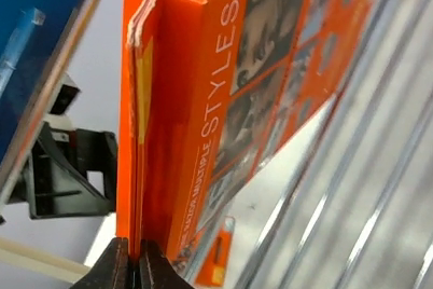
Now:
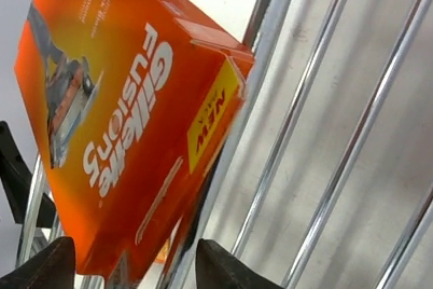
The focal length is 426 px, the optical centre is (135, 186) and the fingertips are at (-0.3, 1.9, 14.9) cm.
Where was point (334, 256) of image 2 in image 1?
[386, 250]
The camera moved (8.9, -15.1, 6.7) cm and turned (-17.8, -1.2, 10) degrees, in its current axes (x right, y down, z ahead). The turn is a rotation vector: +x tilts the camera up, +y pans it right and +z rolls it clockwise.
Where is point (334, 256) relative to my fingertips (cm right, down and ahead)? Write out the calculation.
Same point in image 1: (386, 250)
Lens distortion: small
Without the rotation = (386, 250) rotated by (17.8, 1.2, -10) degrees = (399, 70)
Disparity in y = 70 - 256 = -186 px
Pixels from centre = 70 - 186 = -116 px
Depth = (focal length * move down - pixels from centre * move ahead) / disparity = (426 * (-15.1) - (-116) * 6.7) / (-186) = (-6432.6 - (-777.2)) / (-186) = -5655.4 / (-186) = 30.4 cm
Right of the camera = (x - centre x) * depth / focal length = (334 - 135) * 30.4 / 426 = 14.2 cm
Down from the camera = (y - centre y) * depth / focal length = (256 - 186) * 30.4 / 426 = 5.0 cm
Offset = (right, down, depth) - fingertips = (14.2, 5.0, 30.4) - (-0.3, 1.9, 14.9) = (14.5, 3.1, 15.5) cm
Would the fingertips close on that exact spot? no
